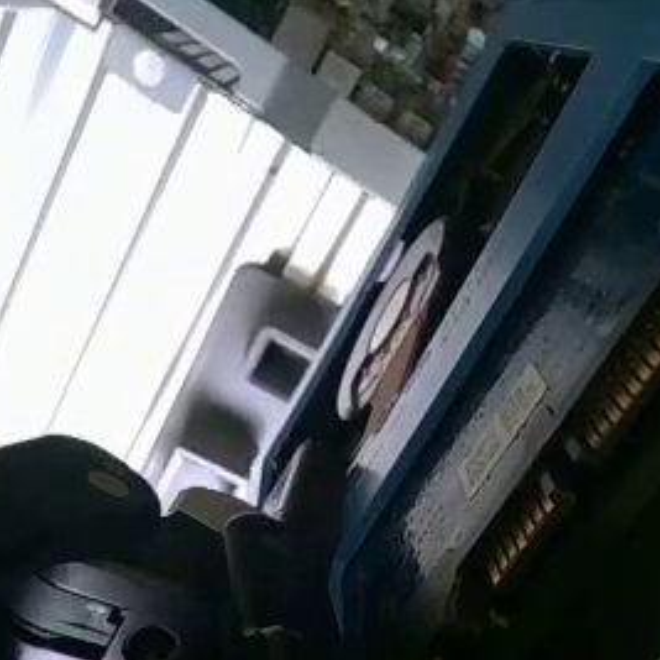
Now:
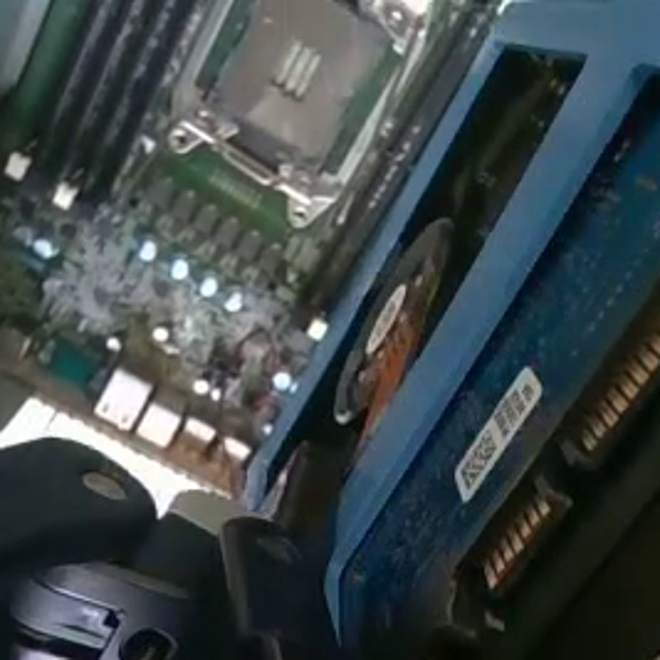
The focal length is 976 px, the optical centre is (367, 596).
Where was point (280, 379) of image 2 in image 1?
[474, 34]
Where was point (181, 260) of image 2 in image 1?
out of view
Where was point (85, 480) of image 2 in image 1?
on the gripper
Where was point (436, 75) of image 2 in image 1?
out of view
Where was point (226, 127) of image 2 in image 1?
out of view
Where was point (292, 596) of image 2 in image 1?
on the gripper
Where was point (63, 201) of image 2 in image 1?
out of view
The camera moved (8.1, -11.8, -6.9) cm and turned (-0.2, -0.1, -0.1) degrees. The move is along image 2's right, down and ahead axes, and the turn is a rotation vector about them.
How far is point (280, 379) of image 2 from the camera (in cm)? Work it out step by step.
Match in image 1: (474, 34)
Lens distortion: small
Without the rotation = (474, 34) rotated by (0.2, 0.1, 0.1) degrees = (477, 30)
Disparity in y = 30 - 379 = -349 px
Pixels from centre = 30 - 596 = -566 px
Depth = (focal length * move down - pixels from centre * move ahead) / disparity = (976 * (-11.8) - (-566) * (-6.9)) / (-349) = (-11516.8 - 3905.4) / (-349) = -15422.2 / (-349) = 44.2 cm
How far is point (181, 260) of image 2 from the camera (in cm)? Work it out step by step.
Match in image 1: out of view, so can't triangulate
Estimated depth: about 41.6 cm
